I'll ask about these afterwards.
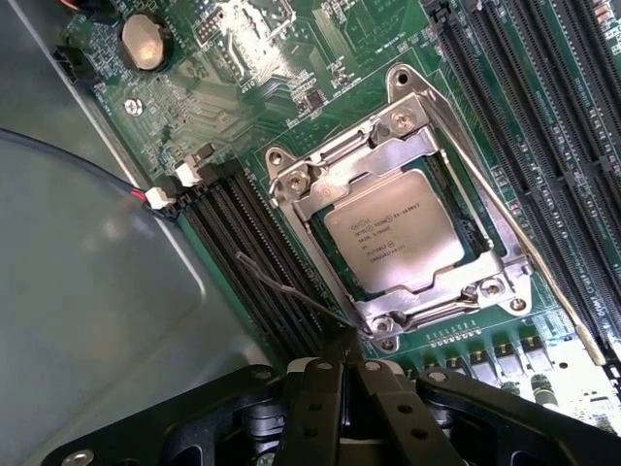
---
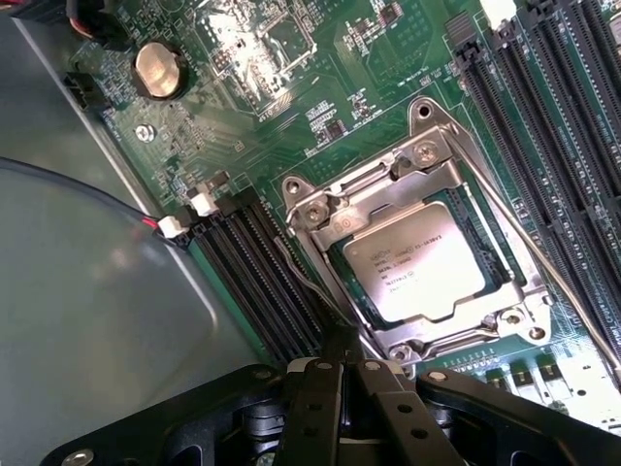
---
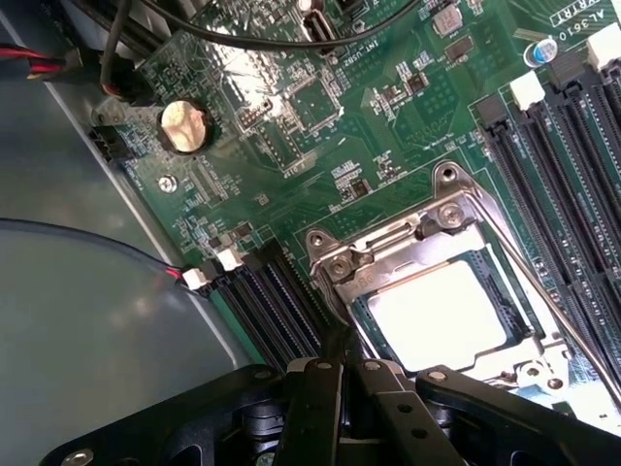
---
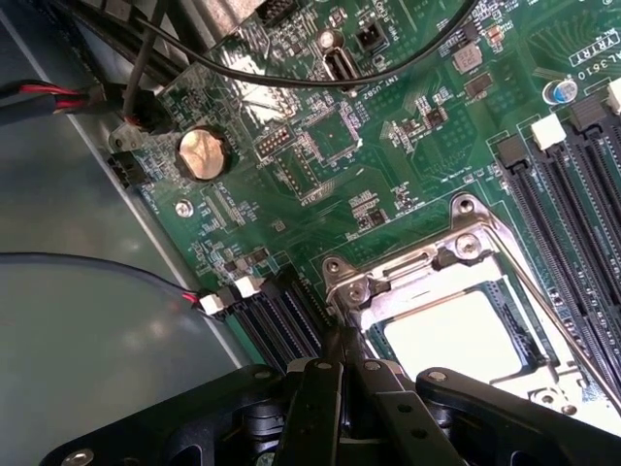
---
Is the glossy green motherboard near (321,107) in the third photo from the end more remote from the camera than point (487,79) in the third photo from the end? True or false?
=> True
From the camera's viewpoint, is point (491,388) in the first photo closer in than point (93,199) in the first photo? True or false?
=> True
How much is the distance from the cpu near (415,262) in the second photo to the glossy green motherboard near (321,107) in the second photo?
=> 0.068 meters
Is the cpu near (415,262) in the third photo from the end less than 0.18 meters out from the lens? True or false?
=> True
